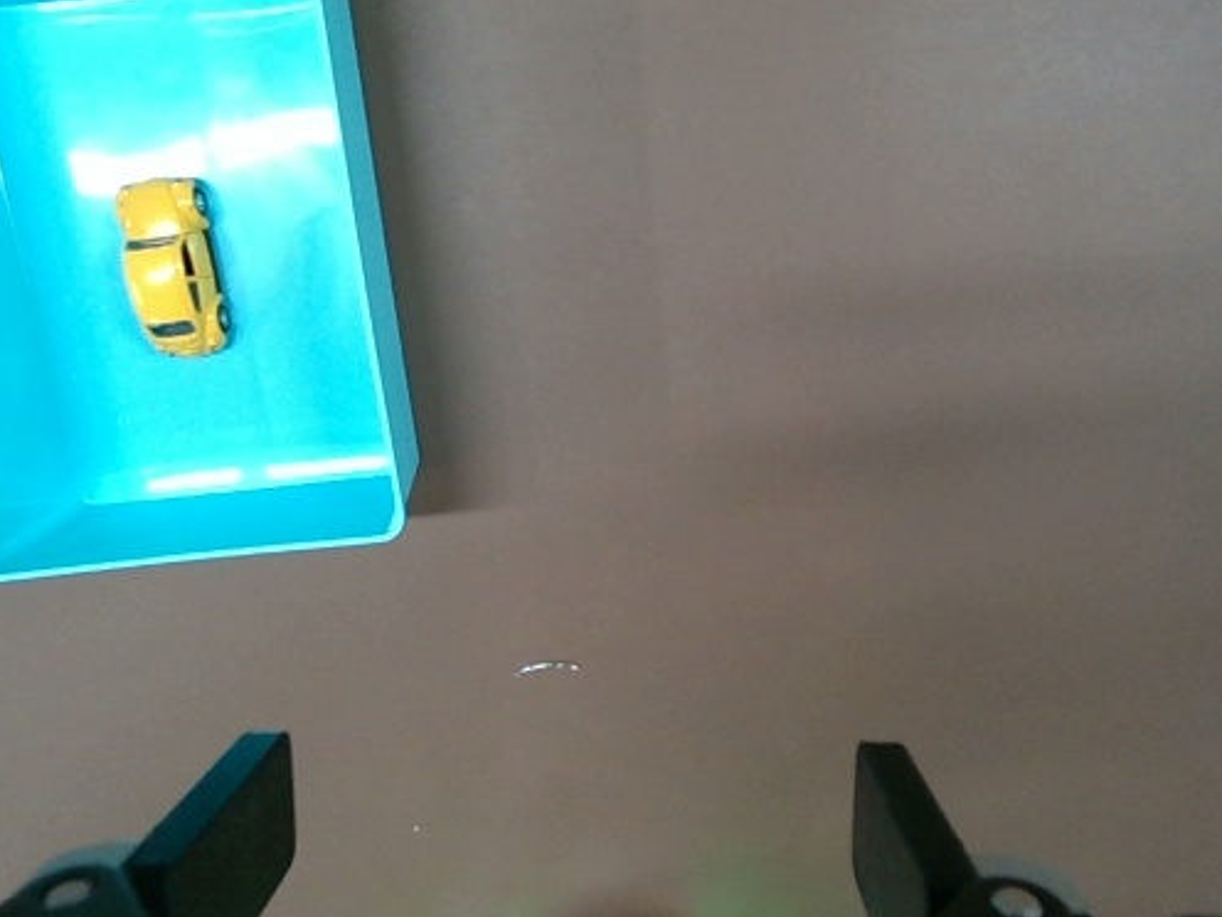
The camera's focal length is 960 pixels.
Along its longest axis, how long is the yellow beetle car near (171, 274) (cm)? approximately 10.1 centimeters
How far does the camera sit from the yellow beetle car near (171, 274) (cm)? approximately 54.4 centimeters
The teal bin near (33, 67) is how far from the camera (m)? approximately 0.547 meters
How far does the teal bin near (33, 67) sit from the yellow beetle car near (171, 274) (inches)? approximately 5.7 inches
